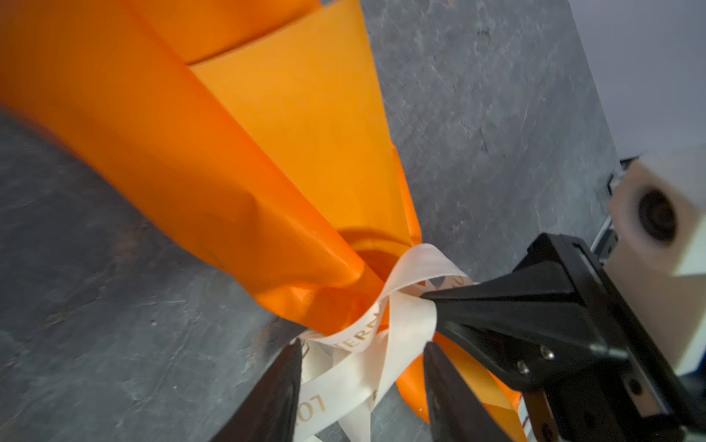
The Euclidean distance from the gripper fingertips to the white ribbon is 6.2 cm.
